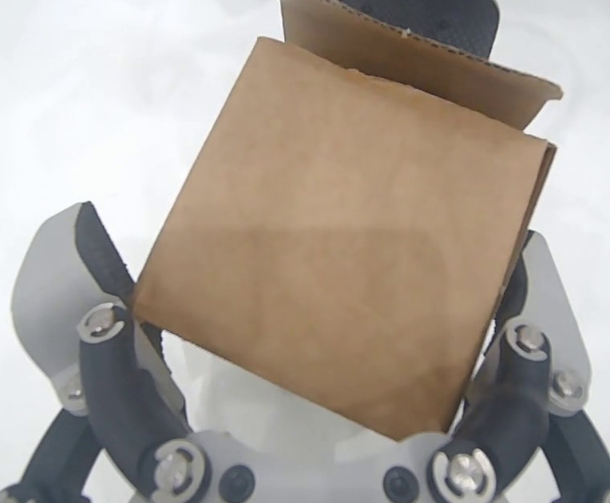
Q1. Between pixel [106, 502] and the carton at [346, 235], which is nearer the lens?
A1. The carton at [346, 235].

Q2. What's the 3D distance the carton at [346, 235] to pixel [135, 57]? In m, please.
A2. Approx. 0.181 m.

Q3. Which is more close to camera, pixel [41, 178] or pixel [298, 140]?
A3. Pixel [298, 140].

Q4. Which sits further from the lens, pixel [552, 61] or pixel [333, 398]?
A4. Pixel [552, 61].

Q5. Depth to pixel [107, 284], please. In m, please.
A5. Approx. 0.092 m.

Q6. What's the length of the vector from pixel [333, 398] to pixel [298, 140]? In m, please.
A6. Approx. 0.064 m.

